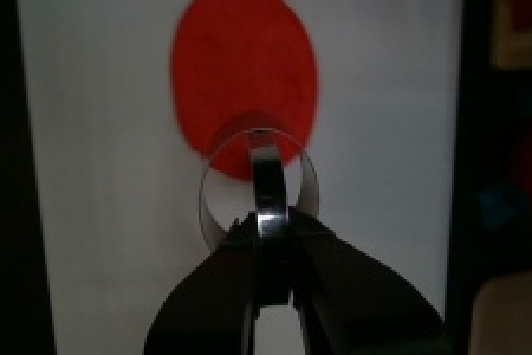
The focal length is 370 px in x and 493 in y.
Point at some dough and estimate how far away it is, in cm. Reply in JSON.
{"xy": [247, 65], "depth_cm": 22.6}
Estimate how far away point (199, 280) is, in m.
0.093
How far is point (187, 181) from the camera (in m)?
0.237
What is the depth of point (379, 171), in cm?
24.6
